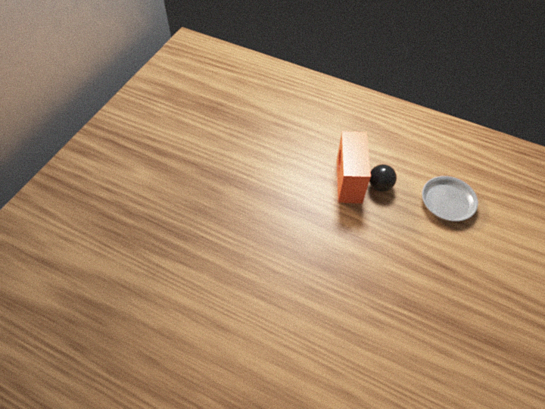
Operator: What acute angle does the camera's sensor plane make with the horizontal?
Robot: 34°
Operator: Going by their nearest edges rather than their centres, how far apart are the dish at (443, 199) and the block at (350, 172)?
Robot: 8 centimeters
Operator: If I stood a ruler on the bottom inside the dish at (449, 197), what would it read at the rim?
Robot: 1 centimeter
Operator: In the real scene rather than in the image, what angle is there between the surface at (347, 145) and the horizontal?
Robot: 1°
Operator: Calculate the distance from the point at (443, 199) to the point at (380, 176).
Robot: 10 centimeters
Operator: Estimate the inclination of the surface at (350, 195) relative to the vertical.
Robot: 0°
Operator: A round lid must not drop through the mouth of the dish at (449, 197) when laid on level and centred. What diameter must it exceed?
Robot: 7 centimeters
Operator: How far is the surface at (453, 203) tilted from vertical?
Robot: 90°
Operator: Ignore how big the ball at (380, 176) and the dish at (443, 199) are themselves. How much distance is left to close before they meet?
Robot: 4 centimeters
